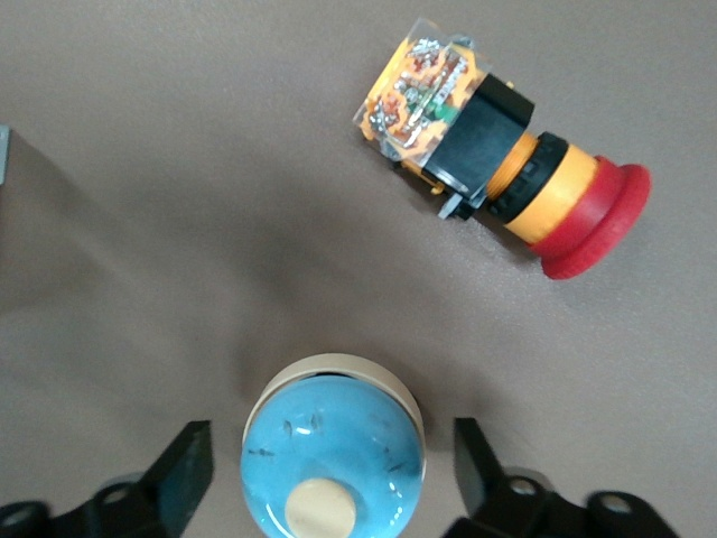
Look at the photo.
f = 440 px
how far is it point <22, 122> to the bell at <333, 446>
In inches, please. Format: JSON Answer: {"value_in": 5.9}
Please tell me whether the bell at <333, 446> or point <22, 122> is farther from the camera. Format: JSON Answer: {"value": "point <22, 122>"}
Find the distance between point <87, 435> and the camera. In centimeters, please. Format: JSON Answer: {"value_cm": 16.4}
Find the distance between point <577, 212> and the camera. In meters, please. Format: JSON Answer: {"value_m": 0.113}
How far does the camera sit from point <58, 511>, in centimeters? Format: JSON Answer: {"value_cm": 16.9}
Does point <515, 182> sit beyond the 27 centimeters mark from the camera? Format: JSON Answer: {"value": false}
